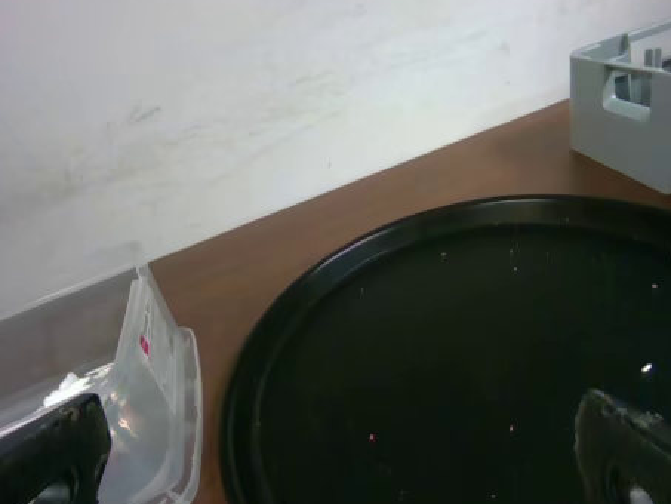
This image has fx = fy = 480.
> What's the depth to pixel (507, 12)?
(A) 212.3 cm
(B) 59.9 cm
(C) 112.8 cm
B
> what is distance of pixel (185, 73) to the camera
(A) 92.1 cm
(B) 53.9 cm
(C) 31.5 cm
B
> Tell me which of pixel (182, 70) and pixel (39, 429) sits nearer to the lens.
(A) pixel (182, 70)
(B) pixel (39, 429)
B
> Report the depth value at pixel (145, 254).
(A) 94.2 cm
(B) 62.0 cm
B
> Along the viewing direction, how far away is pixel (55, 218)?
(A) 12.0 cm
(B) 5.5 cm
(C) 26.2 cm
(D) 57.1 cm
D
> i need the depth for pixel (568, 363)
(A) 55.7 cm
(B) 29.3 cm
B
